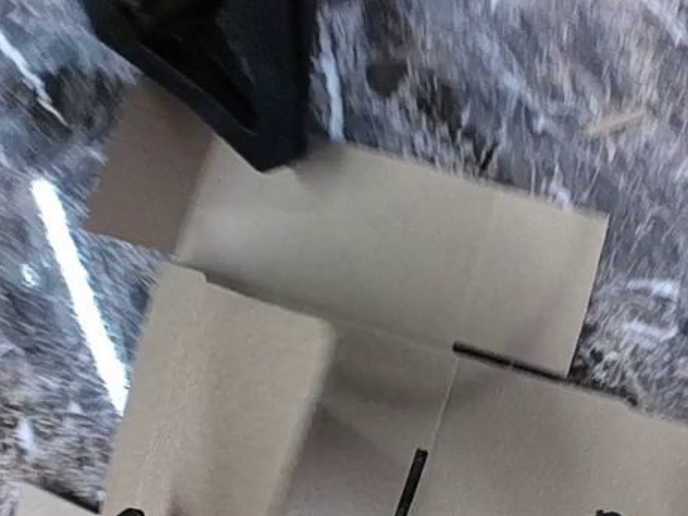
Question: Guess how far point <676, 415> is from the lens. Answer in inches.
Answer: 6

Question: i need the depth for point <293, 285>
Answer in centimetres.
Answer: 18

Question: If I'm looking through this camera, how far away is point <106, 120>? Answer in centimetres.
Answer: 19

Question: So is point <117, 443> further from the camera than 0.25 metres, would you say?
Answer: No.

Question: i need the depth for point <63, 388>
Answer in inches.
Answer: 7

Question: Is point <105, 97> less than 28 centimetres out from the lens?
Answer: Yes.

